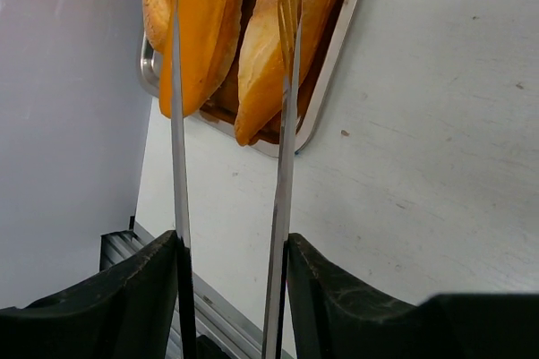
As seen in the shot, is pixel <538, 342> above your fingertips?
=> no
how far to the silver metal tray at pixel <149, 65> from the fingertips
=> 13.5 in
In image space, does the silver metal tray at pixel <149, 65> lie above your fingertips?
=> yes
